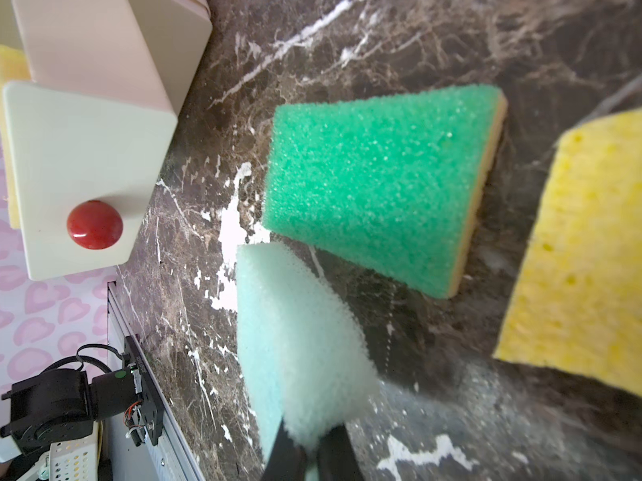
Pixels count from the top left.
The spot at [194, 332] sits 302 mm from the camera.
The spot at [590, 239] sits 73 mm from the camera.
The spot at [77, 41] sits 130 mm from the camera.
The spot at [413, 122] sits 106 mm from the camera.
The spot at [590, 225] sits 73 mm from the camera.
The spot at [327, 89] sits 160 mm from the camera.
